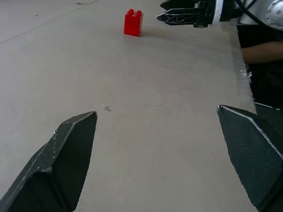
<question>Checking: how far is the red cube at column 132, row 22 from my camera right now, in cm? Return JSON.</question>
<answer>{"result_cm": 34.0}</answer>
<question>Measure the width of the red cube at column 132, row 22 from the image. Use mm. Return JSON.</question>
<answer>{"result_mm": 34}</answer>
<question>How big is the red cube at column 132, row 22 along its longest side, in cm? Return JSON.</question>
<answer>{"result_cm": 4.8}</answer>
